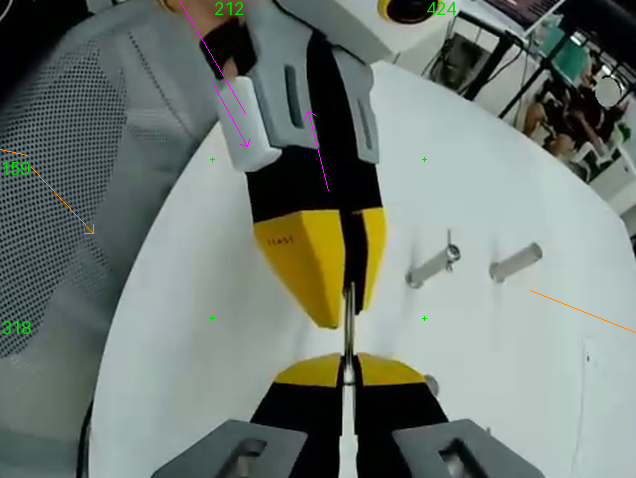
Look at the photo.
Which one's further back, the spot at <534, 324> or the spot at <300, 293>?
The spot at <534, 324>.

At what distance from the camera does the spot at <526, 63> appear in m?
1.205 meters.

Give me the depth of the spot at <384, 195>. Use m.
0.279 meters.

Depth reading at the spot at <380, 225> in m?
0.124 meters.

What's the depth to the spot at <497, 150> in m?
0.390 meters.

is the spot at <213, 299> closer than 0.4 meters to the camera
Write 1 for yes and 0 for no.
1

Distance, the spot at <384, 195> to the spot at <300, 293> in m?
0.204 meters.

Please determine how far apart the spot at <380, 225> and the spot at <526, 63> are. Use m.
2.115 meters.

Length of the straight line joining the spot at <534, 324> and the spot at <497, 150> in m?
0.300 meters.

